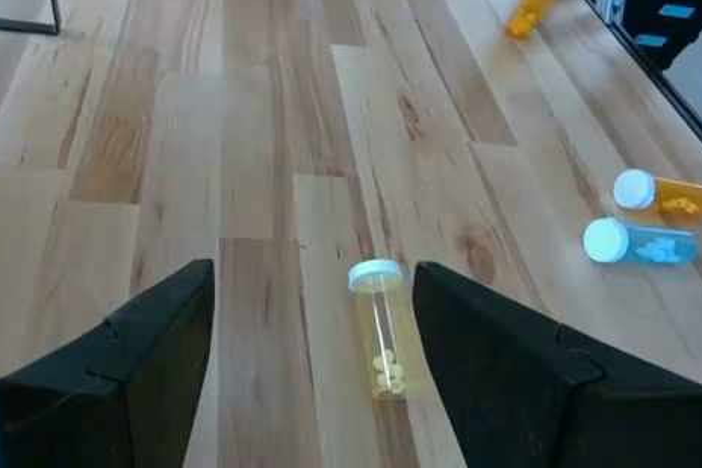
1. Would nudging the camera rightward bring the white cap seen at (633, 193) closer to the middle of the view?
Yes
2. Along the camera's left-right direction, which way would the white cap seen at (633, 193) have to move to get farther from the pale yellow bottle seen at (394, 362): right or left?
Right
